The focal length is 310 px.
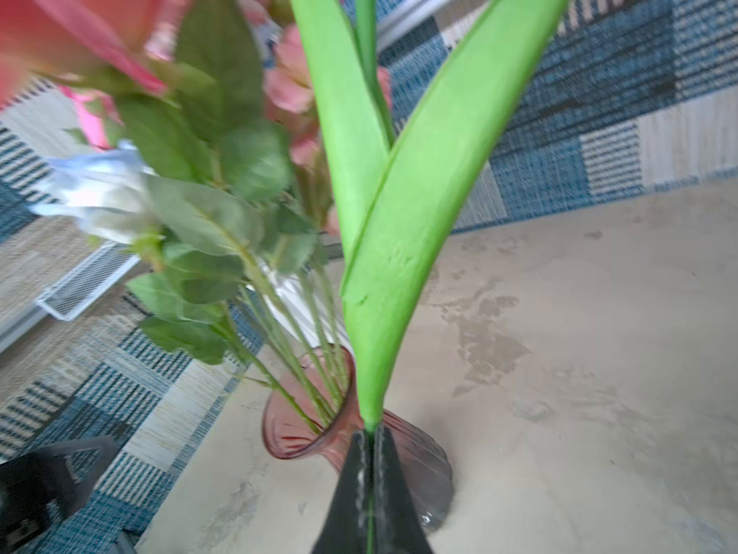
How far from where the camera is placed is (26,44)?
0.278 feet

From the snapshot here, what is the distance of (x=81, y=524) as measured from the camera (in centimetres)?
60.9

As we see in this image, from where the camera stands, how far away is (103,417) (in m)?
0.644

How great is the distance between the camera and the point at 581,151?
50.0 cm

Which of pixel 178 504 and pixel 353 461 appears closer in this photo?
pixel 353 461

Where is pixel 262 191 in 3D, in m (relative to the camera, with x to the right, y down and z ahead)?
(-0.056, -0.042, 0.163)

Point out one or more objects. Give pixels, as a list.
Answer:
- glass vase (297,432)

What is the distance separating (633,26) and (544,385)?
1.421 feet

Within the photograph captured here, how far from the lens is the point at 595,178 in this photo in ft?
1.702

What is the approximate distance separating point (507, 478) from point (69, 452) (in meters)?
0.433

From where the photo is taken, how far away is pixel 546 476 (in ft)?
1.052

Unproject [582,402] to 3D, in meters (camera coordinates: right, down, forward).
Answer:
(0.237, 0.130, 0.345)

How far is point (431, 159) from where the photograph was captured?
2.81 inches

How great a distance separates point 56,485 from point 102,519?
50.4 cm

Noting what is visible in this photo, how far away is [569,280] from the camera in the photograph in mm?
454

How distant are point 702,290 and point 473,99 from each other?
0.459 m

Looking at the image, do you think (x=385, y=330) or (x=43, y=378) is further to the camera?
(x=43, y=378)

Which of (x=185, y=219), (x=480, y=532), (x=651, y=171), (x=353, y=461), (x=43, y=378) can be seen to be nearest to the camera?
(x=353, y=461)
